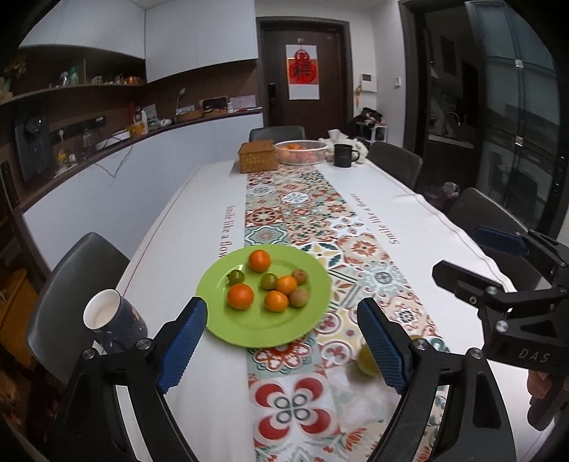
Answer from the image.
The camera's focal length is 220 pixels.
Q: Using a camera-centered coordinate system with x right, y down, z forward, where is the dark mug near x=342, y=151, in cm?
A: [26.1, -38.8, 86.0]
